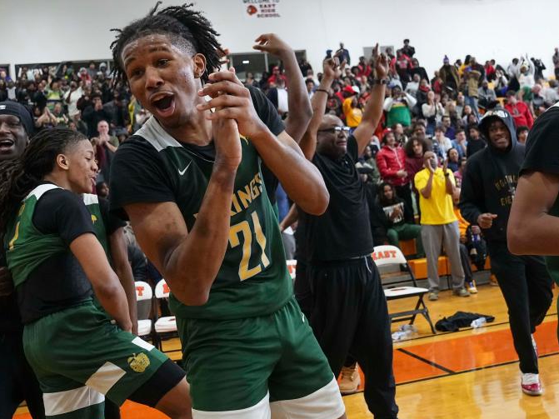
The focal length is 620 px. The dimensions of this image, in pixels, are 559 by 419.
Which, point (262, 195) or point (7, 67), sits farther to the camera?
point (7, 67)

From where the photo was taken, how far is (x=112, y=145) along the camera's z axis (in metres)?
11.6

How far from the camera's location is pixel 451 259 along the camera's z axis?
30.2 feet

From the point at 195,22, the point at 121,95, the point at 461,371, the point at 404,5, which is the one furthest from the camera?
the point at 404,5

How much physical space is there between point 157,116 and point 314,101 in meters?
2.01

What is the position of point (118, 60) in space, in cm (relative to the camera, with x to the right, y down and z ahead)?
(-54, -50, 208)

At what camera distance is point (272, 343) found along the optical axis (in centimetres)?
182

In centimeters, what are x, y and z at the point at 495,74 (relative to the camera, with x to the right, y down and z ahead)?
(668, -419, 1936)

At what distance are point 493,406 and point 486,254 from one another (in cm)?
561

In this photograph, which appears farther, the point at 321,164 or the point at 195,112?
the point at 321,164

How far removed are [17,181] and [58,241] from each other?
0.38 meters

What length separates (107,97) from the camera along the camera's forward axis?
1563 centimetres

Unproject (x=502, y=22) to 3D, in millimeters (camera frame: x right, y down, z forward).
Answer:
(8381, -7044, 23433)

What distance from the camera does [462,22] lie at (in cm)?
2307

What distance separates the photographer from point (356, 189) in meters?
4.23

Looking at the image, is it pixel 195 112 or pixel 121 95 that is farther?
pixel 121 95

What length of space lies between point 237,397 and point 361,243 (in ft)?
8.06

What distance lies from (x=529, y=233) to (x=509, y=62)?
2303cm

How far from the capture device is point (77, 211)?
2.51m

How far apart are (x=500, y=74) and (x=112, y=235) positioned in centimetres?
1813

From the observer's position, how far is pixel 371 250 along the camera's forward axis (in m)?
4.19

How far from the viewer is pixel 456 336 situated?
6.62 meters

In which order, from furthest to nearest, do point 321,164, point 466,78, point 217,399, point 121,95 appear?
point 466,78
point 121,95
point 321,164
point 217,399
